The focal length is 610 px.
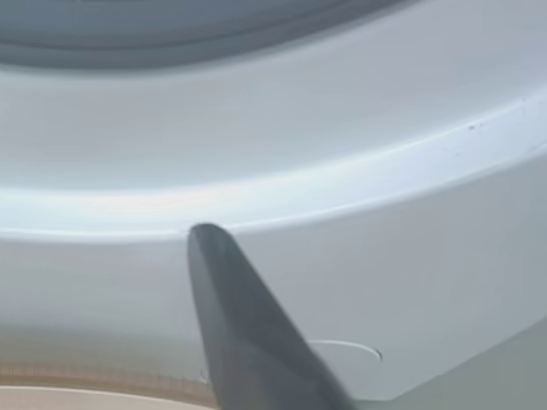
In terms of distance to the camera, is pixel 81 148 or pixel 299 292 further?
pixel 299 292

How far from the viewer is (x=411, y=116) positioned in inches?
10.28

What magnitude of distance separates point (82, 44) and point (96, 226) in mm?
90

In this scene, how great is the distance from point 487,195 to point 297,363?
21.0 cm

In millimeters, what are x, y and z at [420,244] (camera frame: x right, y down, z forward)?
(62, 18, 303)

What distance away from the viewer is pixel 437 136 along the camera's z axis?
267 millimetres

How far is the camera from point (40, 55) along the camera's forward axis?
19.9 cm

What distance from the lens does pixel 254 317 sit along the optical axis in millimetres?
88

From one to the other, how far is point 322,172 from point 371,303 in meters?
0.102

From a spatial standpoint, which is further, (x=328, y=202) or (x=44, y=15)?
(x=328, y=202)

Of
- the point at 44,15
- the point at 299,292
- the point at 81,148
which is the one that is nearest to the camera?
the point at 44,15

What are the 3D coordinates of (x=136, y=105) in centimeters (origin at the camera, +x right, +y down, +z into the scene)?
(-5.1, -3.8, 23.0)

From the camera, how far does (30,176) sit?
24.5cm

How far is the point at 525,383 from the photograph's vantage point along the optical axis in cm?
62.1

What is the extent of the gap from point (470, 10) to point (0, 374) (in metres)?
0.256

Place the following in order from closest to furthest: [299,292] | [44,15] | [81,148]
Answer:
[44,15] → [81,148] → [299,292]

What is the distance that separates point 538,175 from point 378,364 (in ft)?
0.647

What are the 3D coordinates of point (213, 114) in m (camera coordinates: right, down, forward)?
(-0.023, -0.035, 0.242)

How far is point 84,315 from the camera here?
317 millimetres

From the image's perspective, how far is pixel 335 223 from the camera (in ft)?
0.906

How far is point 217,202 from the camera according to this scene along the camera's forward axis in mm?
272

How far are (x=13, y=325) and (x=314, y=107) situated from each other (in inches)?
7.83
